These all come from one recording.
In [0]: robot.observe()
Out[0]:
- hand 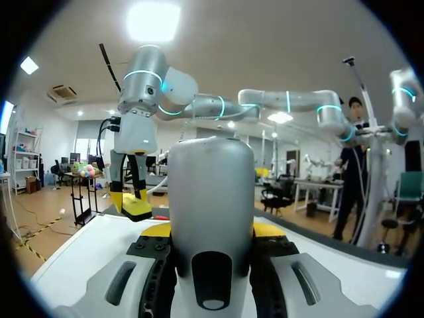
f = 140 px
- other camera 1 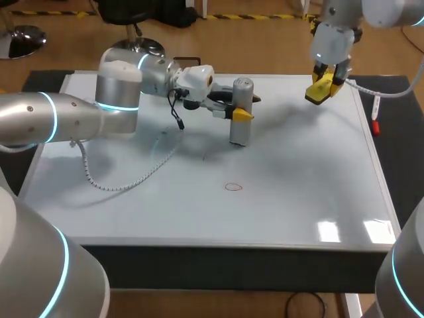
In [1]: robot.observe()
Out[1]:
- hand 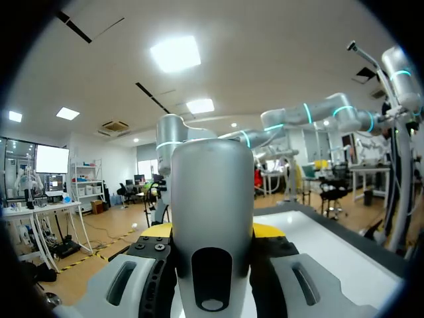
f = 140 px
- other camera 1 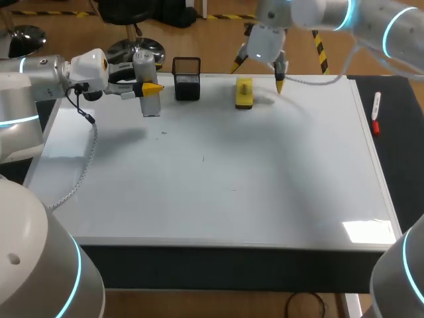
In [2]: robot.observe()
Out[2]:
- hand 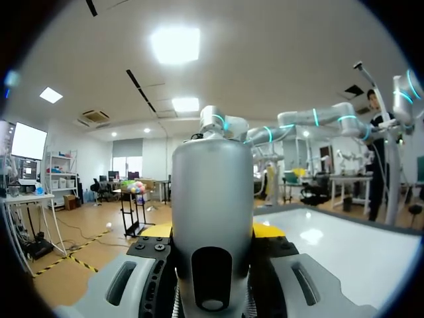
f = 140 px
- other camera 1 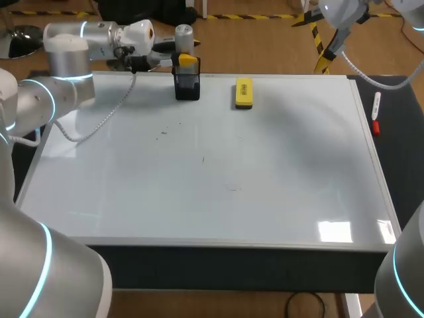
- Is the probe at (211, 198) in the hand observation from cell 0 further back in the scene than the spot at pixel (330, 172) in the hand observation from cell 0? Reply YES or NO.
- NO.
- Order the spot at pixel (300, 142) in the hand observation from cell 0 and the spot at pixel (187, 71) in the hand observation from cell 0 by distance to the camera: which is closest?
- Pretty sure it's the spot at pixel (187, 71) in the hand observation from cell 0.
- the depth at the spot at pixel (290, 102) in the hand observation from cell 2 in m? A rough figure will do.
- The depth is 2.9 meters.
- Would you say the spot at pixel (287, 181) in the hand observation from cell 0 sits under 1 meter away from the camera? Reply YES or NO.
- NO.
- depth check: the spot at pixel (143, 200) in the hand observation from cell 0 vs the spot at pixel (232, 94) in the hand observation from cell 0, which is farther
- It's the spot at pixel (232, 94) in the hand observation from cell 0.
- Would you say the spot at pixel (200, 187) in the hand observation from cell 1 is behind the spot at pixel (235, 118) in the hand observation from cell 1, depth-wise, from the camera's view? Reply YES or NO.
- NO.
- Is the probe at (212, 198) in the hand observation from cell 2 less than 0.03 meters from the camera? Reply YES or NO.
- NO.
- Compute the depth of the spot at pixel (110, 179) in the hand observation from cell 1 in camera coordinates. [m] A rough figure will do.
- Looks like 4.1 meters.
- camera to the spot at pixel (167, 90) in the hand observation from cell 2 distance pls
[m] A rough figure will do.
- Close to 2.4 meters.
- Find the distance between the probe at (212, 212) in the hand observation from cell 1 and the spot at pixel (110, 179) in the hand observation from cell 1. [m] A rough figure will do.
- I get 5.6 meters.
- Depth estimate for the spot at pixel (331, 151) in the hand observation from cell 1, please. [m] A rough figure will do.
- Maybe 3.8 meters.
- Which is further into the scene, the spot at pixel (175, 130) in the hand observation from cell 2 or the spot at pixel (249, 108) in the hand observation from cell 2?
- Looks like the spot at pixel (175, 130) in the hand observation from cell 2.
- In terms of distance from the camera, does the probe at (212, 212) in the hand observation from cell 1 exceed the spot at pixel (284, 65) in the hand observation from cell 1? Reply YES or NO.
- NO.
